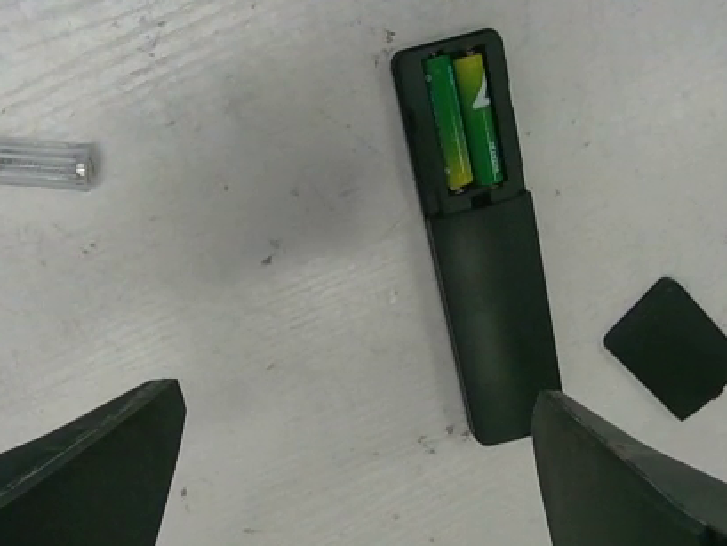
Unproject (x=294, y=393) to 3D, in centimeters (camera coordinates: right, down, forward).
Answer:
(-2.6, 4.6, 26.3)

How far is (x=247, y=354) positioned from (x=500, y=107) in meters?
0.12

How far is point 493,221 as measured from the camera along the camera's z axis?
24.4cm

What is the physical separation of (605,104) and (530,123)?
29 millimetres

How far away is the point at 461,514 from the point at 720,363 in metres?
0.13

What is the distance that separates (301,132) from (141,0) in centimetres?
6.2

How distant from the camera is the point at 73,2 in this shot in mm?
215

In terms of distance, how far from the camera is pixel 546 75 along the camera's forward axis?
0.807 ft

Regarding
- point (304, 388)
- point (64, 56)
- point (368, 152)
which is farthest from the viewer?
point (304, 388)

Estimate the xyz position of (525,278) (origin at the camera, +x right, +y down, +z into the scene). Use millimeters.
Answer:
(59, 2, 253)

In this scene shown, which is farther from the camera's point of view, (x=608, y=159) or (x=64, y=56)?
(x=608, y=159)

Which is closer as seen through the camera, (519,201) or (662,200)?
(519,201)

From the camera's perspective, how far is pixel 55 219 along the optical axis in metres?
0.23

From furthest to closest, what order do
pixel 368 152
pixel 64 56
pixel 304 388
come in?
pixel 304 388 → pixel 368 152 → pixel 64 56

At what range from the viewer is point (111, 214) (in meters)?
0.23

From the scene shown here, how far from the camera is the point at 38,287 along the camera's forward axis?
0.24 metres

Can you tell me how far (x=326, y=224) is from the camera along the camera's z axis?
247mm

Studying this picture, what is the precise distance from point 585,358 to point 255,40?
6.83 inches

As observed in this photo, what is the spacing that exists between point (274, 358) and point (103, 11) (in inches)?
4.96

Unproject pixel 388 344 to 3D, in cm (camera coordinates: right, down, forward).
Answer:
(0.9, 2.7, 26.4)

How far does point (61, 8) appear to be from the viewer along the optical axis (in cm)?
21.5

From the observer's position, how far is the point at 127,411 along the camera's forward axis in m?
0.12
